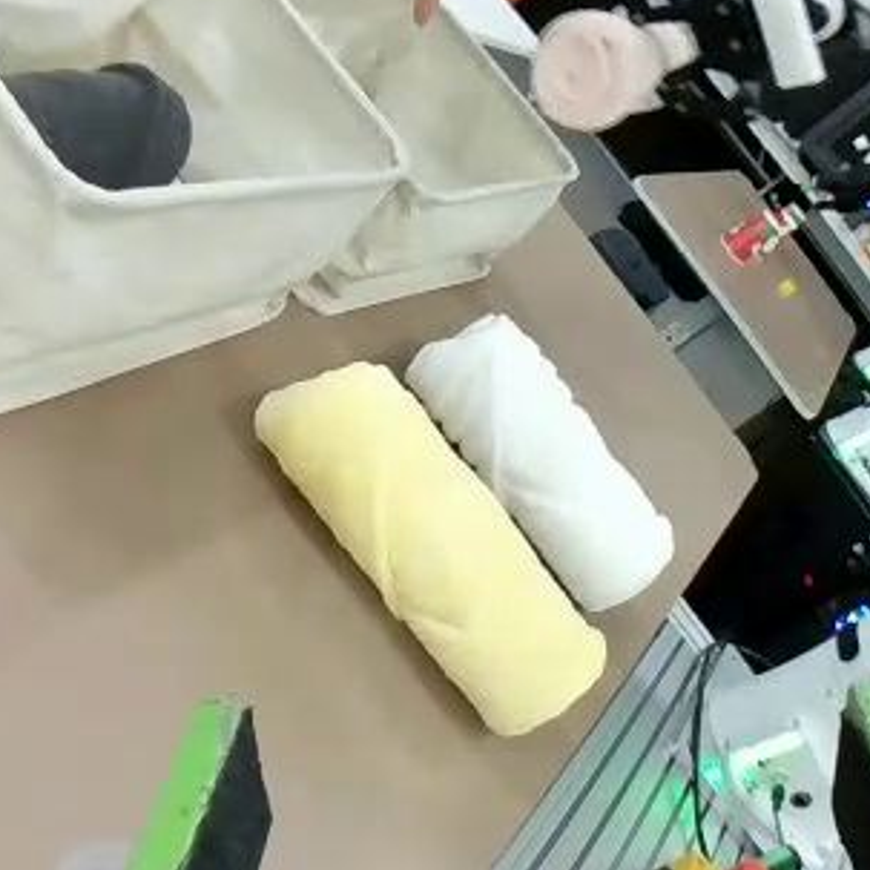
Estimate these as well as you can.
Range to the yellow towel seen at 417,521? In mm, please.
roughly 526 millimeters

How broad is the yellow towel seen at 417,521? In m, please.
roughly 0.078 meters

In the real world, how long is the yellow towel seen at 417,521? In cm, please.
roughly 21.5 centimeters

